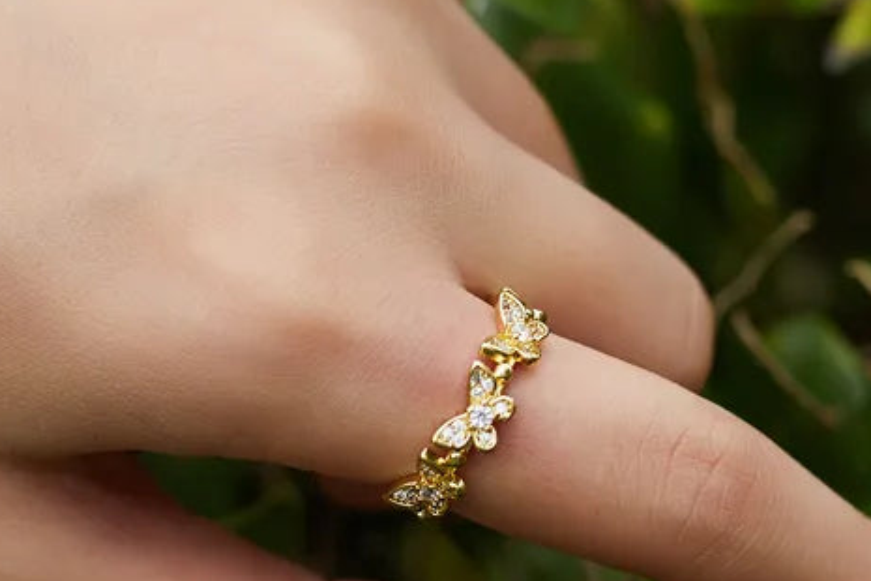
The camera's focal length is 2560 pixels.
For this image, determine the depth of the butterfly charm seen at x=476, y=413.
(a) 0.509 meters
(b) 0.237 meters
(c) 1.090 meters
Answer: (b) 0.237 meters
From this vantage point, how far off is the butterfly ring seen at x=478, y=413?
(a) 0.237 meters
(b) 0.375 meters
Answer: (a) 0.237 meters
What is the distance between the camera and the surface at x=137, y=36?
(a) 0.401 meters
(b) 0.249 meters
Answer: (b) 0.249 meters
